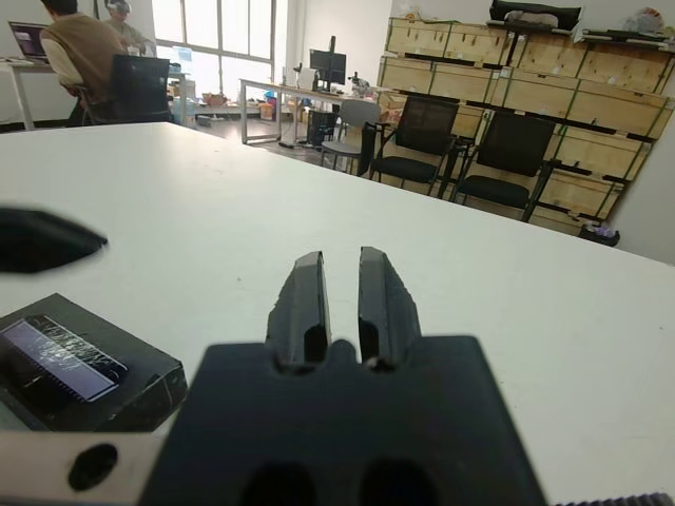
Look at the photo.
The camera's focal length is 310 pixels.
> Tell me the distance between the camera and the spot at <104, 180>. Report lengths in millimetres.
449 millimetres
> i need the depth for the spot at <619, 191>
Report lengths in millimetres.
2306 millimetres
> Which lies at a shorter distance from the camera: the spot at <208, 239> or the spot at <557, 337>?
The spot at <557, 337>
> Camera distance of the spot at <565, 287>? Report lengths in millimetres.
371 millimetres
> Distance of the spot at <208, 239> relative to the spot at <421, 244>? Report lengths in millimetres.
263 millimetres
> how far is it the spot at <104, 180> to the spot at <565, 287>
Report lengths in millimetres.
634 millimetres
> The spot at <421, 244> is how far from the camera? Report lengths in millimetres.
418 millimetres
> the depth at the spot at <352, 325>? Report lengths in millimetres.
260 millimetres
